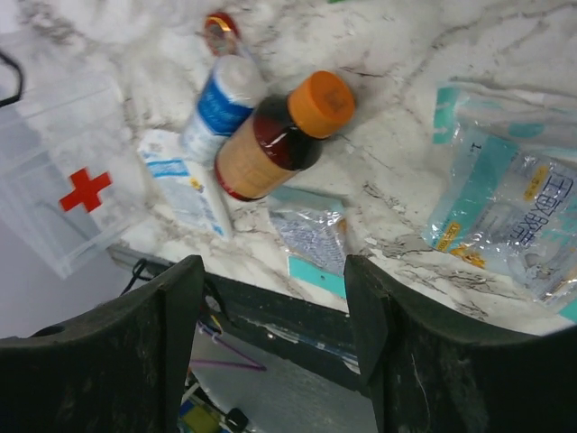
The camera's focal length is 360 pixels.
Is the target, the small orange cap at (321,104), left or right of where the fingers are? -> right
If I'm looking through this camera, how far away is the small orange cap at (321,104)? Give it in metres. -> 0.162
